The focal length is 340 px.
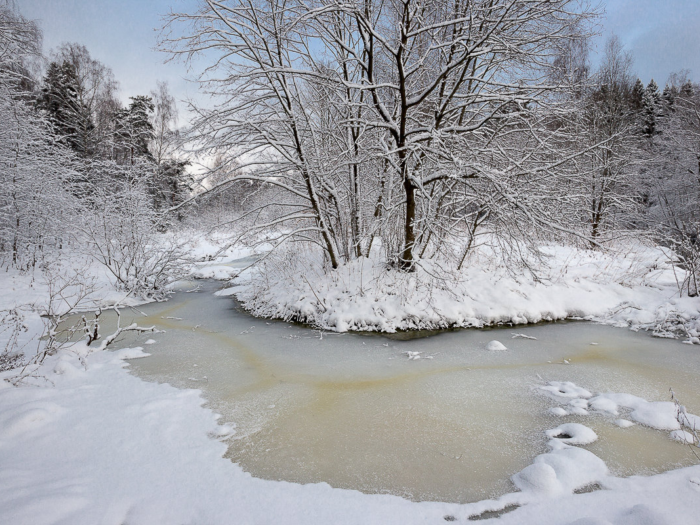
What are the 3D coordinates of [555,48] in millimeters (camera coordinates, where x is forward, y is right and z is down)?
(7443, 4492, -4646)

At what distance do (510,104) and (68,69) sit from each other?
25186mm

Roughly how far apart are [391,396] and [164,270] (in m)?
8.99

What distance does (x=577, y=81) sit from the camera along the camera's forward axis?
9.07 meters

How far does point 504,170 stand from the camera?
648cm

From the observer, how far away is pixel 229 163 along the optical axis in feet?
26.1

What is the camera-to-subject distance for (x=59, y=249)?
12637 millimetres

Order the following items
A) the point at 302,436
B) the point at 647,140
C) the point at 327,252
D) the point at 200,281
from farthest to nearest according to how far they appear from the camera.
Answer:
1. the point at 647,140
2. the point at 200,281
3. the point at 327,252
4. the point at 302,436

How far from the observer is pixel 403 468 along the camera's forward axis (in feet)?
8.95

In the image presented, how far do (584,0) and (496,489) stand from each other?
845cm

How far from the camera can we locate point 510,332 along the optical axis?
22.2 feet

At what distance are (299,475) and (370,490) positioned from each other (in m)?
0.56

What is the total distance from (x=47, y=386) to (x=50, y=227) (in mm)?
11386

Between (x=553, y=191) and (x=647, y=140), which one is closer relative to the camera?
(x=553, y=191)

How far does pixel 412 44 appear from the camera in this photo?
7003mm

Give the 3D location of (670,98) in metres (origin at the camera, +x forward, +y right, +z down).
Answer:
(26.69, 25.15, -12.83)

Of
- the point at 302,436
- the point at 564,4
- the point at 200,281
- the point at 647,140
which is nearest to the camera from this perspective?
the point at 302,436

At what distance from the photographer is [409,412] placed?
12.0 ft

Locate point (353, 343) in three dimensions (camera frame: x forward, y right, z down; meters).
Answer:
(6.27, 0.07, 1.48)

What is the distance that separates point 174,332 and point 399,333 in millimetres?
4429

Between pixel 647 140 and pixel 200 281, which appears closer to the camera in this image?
pixel 200 281

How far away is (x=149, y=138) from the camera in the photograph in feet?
80.1

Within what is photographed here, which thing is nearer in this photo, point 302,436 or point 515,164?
point 302,436
